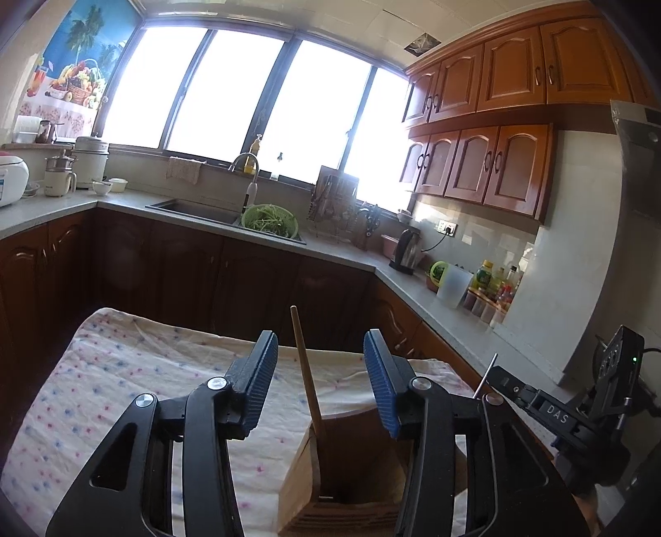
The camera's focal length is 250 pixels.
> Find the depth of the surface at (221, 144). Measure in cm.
155.5 cm
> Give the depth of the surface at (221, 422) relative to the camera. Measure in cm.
6.4 cm
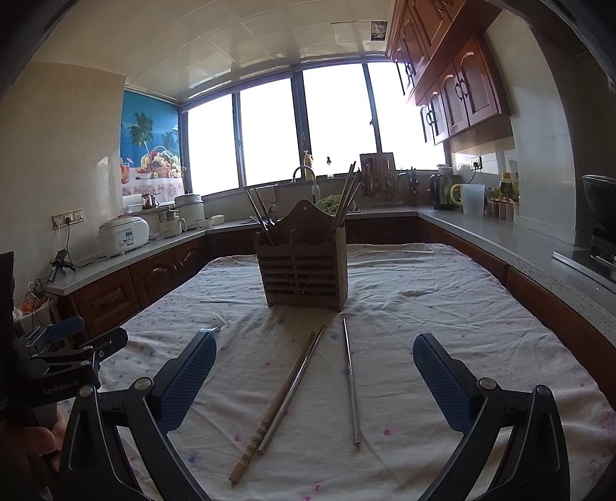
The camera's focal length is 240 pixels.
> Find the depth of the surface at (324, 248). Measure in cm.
37.0 cm
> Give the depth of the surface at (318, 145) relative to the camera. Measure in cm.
196.2 cm
